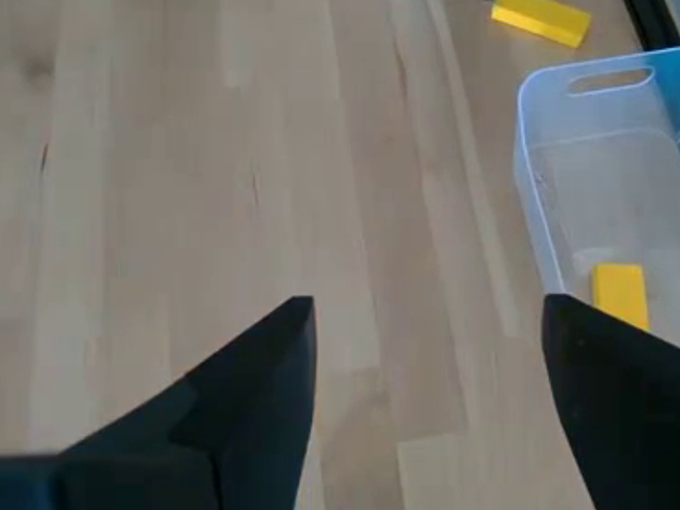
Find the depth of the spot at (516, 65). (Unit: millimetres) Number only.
459
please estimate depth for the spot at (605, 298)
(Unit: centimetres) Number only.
37.4
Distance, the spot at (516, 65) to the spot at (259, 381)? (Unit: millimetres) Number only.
445
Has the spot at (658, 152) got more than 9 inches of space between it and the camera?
yes
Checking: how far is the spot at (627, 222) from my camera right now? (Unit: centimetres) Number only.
40.6
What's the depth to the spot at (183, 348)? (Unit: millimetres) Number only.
415
